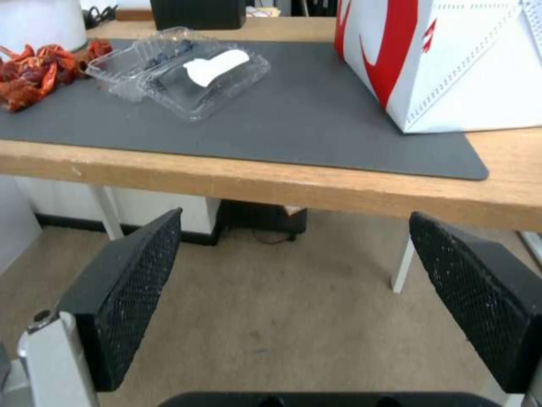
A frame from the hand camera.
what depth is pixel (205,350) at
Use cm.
around 105 centimetres
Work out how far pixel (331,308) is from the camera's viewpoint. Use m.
around 1.14 metres
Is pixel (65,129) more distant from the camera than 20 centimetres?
yes
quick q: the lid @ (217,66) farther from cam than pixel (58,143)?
yes
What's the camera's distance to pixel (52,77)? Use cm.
around 43 centimetres
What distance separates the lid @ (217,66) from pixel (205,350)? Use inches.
around 35 inches
